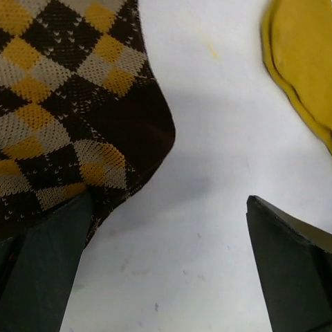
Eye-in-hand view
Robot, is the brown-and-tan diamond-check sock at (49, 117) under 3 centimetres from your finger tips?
No
